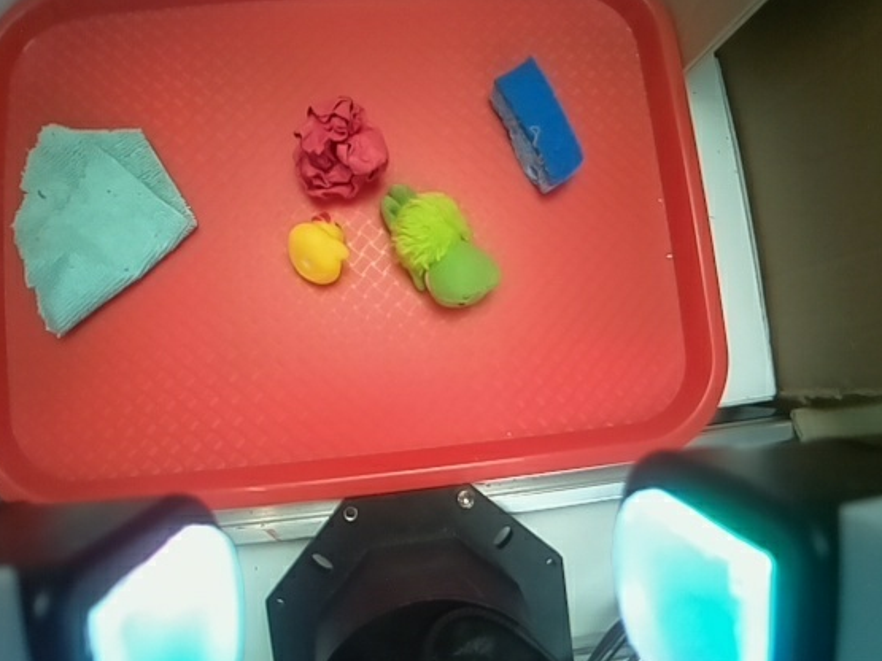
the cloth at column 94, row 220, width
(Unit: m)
0.086 m or so.
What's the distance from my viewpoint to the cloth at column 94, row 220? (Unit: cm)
Depth: 25.5 cm.
